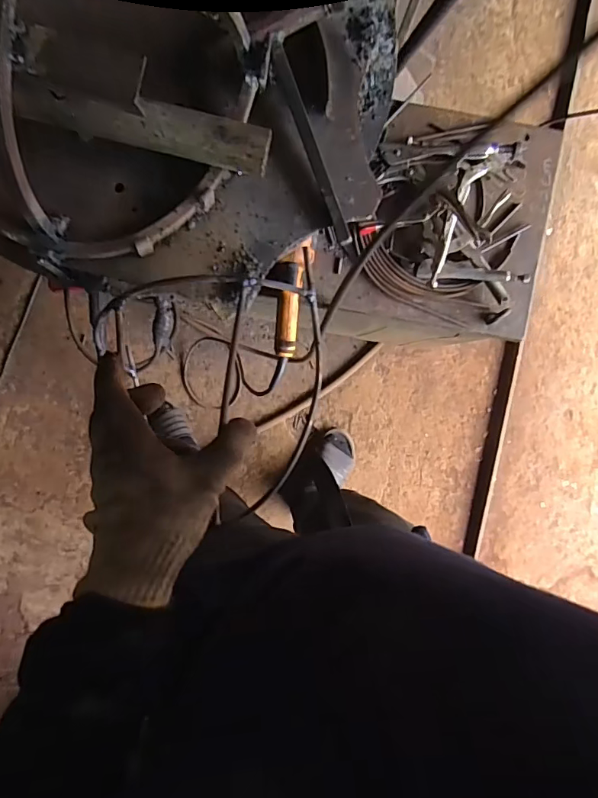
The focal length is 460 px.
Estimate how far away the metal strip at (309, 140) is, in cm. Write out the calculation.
Edges: (272, 39), (344, 245)
Real size ~ 17.2 cm
Size in the image = sqrt((344 - 272)**2 + (245 - 39)**2) = 218 px
Distance from the camera = focal length * real size / size in the image = 460 * 17.2 / 218 = 36.3 cm
